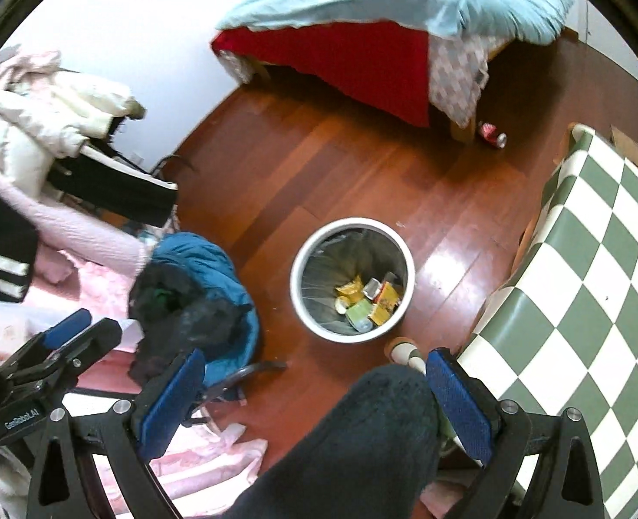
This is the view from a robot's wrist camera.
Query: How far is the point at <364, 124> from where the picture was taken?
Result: 1.004 m
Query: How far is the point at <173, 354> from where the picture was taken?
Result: 0.593 m
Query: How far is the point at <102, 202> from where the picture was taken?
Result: 0.640 m
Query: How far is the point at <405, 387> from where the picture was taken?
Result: 0.247 m
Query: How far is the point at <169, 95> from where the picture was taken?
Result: 1.233 m
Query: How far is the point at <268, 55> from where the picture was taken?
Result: 1.053 m
